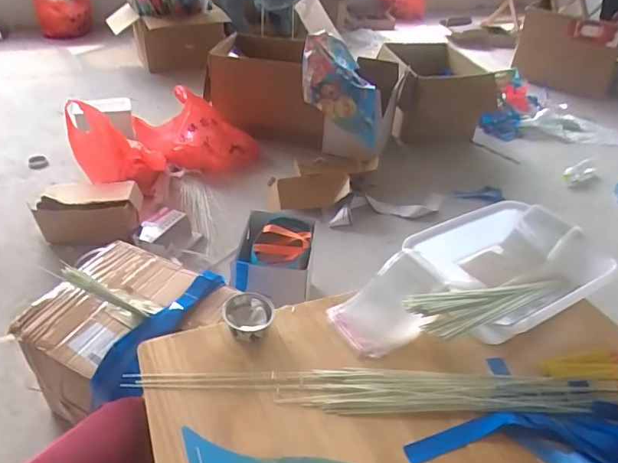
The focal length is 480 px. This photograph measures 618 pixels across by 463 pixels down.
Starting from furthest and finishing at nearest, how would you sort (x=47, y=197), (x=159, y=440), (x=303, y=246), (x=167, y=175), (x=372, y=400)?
(x=167, y=175), (x=47, y=197), (x=303, y=246), (x=372, y=400), (x=159, y=440)

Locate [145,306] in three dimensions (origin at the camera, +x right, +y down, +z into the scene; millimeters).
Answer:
(-377, 172, 1088)

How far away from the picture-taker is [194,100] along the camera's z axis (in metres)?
2.408

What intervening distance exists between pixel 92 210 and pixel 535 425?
1.569 m

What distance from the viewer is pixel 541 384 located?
71.8 centimetres

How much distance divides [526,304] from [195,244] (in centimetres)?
126.9

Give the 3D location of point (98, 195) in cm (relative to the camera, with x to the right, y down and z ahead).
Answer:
(-80.2, -13.7, 180.2)

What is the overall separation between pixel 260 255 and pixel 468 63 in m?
1.914

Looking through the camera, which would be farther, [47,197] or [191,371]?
[47,197]

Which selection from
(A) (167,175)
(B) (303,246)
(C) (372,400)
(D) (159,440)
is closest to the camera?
(D) (159,440)

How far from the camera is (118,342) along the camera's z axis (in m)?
0.981

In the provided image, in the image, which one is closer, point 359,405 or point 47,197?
point 359,405

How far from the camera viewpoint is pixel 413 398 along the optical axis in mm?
699

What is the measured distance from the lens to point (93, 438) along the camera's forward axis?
0.672 metres

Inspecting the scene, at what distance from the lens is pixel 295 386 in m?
0.703

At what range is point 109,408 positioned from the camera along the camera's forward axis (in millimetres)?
690

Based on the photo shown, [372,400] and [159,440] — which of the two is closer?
[159,440]

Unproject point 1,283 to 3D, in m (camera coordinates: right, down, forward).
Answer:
(-1.063, 0.180, 1.623)

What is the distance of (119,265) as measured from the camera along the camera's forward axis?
1199 millimetres

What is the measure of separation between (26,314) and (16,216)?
0.943 m

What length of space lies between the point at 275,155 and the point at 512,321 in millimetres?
1944

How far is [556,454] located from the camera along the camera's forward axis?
2.106ft

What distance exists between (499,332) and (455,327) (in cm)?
11.3
